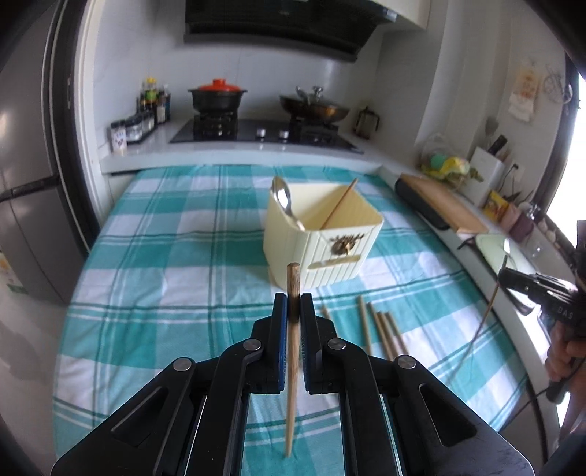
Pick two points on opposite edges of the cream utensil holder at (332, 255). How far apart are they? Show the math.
Real span ≈ 17.7 cm
Edges: (322, 183), (324, 285)
Span in pixels = √((324 − 322)² + (285 − 183)²) = 102 px
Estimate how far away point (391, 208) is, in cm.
64.2
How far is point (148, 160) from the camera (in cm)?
57.3
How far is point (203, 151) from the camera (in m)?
0.614
